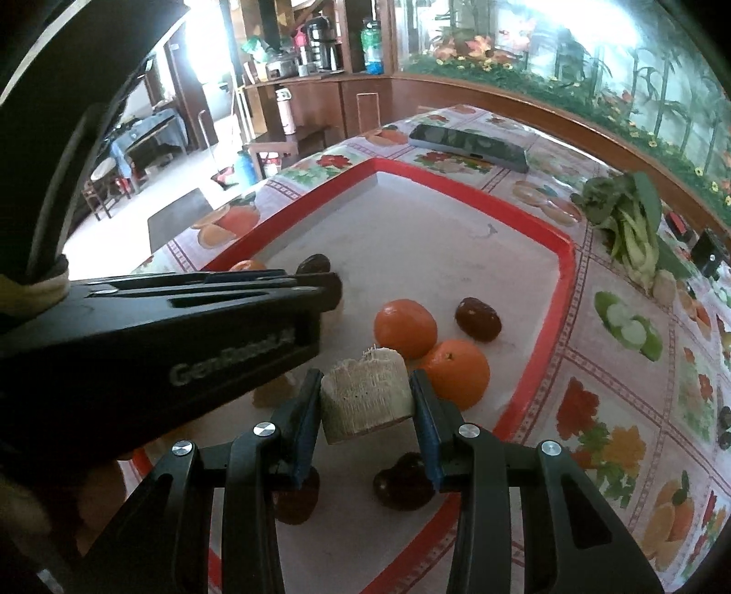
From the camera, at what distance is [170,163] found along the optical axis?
260.4 cm

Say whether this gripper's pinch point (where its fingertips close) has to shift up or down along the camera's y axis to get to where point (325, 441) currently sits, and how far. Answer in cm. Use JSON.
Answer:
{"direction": "down", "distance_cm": 3.2}

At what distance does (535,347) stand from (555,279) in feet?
0.234

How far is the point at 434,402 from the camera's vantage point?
90mm

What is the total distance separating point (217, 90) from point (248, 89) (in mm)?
2678

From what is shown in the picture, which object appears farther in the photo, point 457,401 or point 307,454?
point 457,401

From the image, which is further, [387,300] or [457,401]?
[387,300]

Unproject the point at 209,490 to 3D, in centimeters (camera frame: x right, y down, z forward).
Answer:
(-4.6, 5.5, 6.1)

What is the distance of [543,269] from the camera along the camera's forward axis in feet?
0.609

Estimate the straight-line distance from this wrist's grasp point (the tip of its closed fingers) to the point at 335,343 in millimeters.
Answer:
41

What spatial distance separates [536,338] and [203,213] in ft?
3.119

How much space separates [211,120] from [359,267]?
11.763ft

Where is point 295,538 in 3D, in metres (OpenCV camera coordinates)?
(-0.033, 0.113, 0.098)

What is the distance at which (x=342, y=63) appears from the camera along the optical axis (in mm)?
1103

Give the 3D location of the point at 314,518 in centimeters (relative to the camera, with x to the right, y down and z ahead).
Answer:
(-2.4, 10.3, 10.5)

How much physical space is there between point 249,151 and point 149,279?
4.966ft

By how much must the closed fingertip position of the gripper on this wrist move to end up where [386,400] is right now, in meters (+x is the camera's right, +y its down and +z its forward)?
(0.007, -0.004, -0.037)

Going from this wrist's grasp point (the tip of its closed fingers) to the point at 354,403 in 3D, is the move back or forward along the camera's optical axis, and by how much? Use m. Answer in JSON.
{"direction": "back", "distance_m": 0.035}

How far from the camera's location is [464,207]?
22.1 cm

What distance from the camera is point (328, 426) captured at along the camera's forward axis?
0.313 ft

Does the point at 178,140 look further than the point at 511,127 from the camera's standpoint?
Yes

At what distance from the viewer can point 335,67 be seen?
3.703 feet

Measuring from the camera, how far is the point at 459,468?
0.065 meters

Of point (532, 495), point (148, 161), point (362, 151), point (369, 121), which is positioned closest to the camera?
point (532, 495)

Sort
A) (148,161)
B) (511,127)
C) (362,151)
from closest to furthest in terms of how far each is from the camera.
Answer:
(362,151), (511,127), (148,161)

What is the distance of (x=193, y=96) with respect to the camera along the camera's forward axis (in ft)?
7.014

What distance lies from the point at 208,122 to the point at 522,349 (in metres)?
3.671
